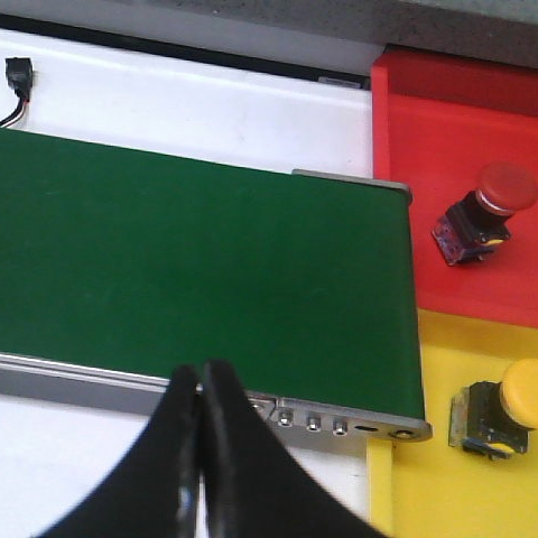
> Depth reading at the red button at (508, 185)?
Approximately 35.7cm.
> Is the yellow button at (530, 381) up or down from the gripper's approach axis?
Down.
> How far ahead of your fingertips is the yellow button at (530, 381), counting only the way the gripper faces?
Approximately 15.0cm.
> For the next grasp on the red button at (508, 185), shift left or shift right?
Right.
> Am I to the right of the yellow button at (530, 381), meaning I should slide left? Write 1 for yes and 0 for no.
0
